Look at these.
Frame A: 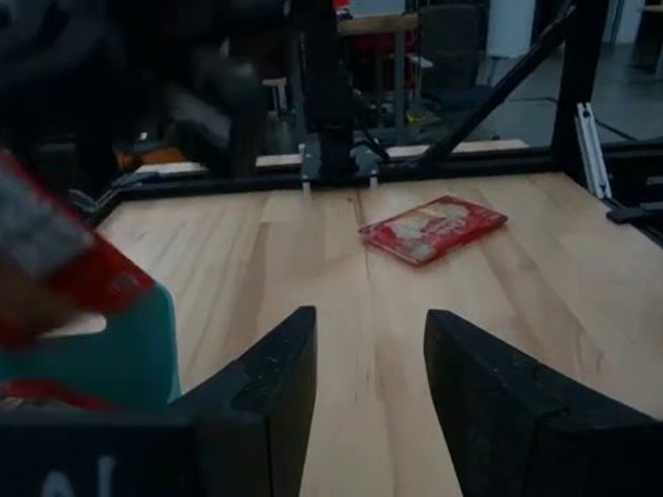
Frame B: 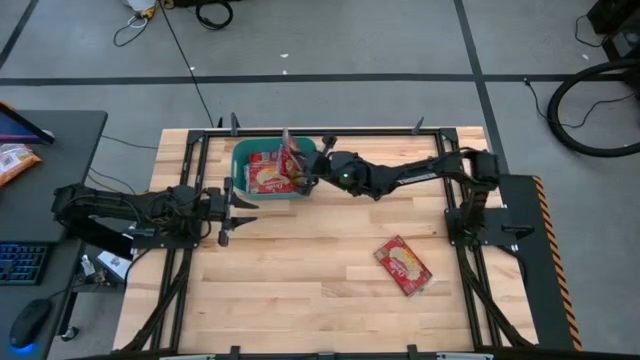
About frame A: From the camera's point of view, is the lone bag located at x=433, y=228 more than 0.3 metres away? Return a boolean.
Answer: True
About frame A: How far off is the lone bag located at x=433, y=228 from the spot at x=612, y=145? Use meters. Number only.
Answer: 0.430
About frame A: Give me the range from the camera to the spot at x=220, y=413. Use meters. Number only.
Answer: 0.058
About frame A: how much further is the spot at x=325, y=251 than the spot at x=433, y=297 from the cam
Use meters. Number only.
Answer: 0.103
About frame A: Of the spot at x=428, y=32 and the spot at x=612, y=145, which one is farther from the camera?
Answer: spot at x=428, y=32
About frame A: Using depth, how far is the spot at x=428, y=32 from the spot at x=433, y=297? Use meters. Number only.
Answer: 3.291
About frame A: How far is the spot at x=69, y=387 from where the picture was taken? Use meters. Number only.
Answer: 0.331
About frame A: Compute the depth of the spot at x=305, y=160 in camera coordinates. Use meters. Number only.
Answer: 0.779
